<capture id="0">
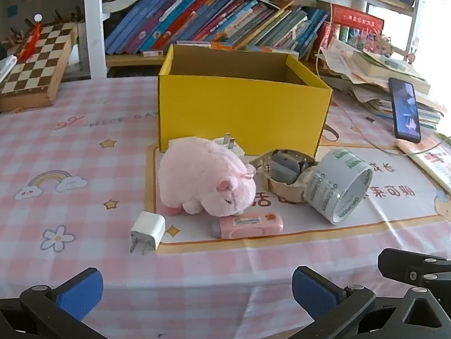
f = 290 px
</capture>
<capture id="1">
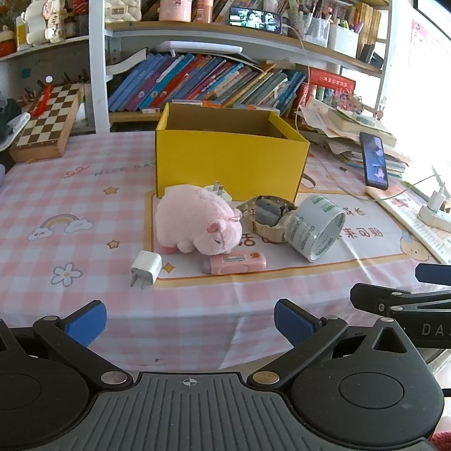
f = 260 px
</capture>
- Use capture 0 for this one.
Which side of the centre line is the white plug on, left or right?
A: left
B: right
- A
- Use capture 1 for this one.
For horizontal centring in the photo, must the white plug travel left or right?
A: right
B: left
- A
